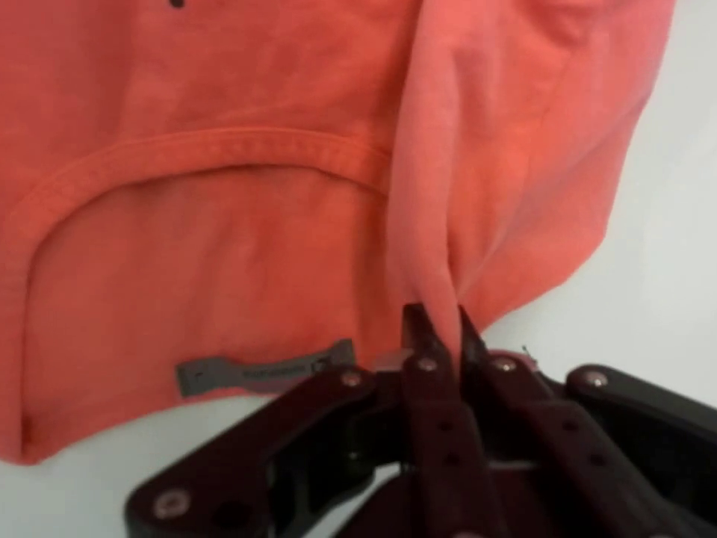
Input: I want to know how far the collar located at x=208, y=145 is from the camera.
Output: approximately 16 cm
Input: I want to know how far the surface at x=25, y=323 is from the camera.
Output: approximately 18 cm
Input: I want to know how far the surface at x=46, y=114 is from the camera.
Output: approximately 15 cm
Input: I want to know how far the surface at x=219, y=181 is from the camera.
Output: approximately 17 cm
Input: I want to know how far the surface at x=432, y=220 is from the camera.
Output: approximately 15 cm
